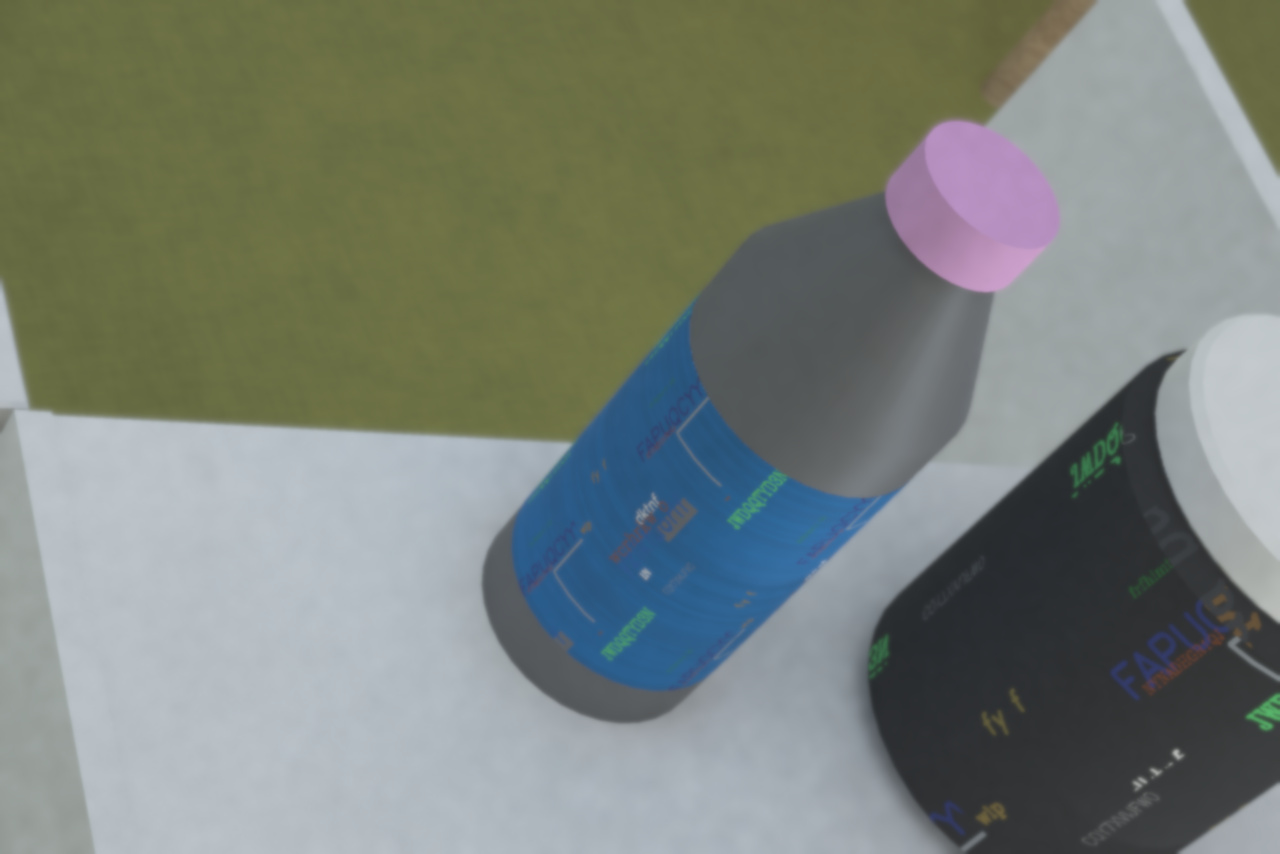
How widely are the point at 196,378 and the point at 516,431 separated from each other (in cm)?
20.7

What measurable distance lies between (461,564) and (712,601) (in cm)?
6.8

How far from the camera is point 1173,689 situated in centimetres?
50.5

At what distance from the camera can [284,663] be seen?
0.50 m

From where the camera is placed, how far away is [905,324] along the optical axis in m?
0.45

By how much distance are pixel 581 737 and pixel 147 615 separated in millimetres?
99

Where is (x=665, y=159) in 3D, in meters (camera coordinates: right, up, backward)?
(0.018, 0.189, -1.715)

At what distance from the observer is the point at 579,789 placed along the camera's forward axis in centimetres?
51.9

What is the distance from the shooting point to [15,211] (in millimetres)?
1392

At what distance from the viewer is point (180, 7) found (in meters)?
1.56

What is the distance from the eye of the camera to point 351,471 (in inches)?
21.20

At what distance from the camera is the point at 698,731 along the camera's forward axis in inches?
21.47

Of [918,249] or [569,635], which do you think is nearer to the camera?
[918,249]

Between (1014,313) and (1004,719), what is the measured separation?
38.6 cm

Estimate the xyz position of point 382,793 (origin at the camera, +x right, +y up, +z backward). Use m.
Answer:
(-0.052, -0.074, -0.493)

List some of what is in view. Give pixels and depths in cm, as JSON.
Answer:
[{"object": "bottle", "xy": [764, 430], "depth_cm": 46.3}]

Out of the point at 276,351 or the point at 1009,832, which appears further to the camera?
the point at 276,351

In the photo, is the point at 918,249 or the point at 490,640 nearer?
the point at 918,249
